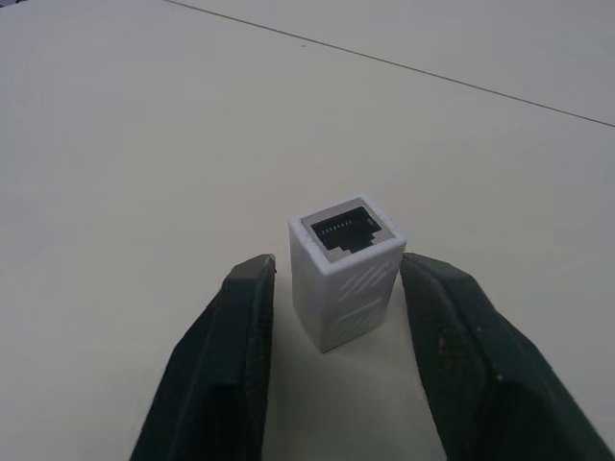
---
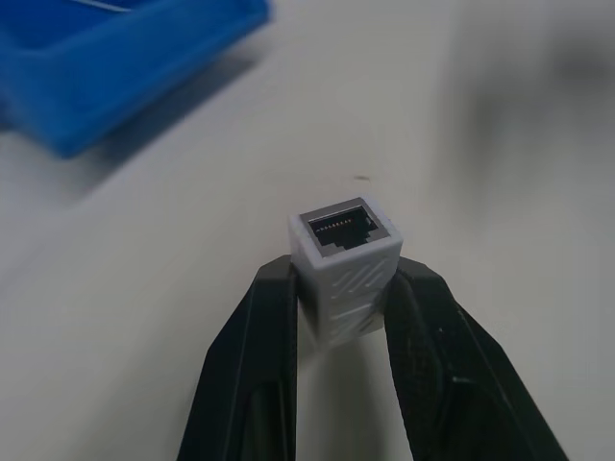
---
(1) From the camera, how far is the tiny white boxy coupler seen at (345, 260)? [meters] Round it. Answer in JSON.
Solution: {"answer_m": 0.08}
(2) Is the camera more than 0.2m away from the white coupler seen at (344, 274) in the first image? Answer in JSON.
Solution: {"answer": false}
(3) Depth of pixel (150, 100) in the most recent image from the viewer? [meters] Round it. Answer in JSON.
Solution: {"answer_m": 0.15}
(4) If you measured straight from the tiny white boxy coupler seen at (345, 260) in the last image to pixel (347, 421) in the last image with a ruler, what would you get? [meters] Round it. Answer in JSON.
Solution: {"answer_m": 0.05}
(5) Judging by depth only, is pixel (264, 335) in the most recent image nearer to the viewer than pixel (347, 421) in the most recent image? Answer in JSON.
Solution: {"answer": true}
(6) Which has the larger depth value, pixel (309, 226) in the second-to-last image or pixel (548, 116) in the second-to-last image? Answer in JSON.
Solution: {"answer": "pixel (548, 116) in the second-to-last image"}
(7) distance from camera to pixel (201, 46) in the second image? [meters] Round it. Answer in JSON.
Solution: {"answer_m": 0.16}
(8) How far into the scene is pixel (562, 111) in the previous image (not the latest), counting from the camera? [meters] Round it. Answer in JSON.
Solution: {"answer_m": 0.18}
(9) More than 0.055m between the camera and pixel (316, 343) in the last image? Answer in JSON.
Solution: {"answer": true}
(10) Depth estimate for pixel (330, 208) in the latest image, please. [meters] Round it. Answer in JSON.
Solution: {"answer_m": 0.08}
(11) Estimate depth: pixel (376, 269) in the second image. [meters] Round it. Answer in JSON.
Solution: {"answer_m": 0.08}
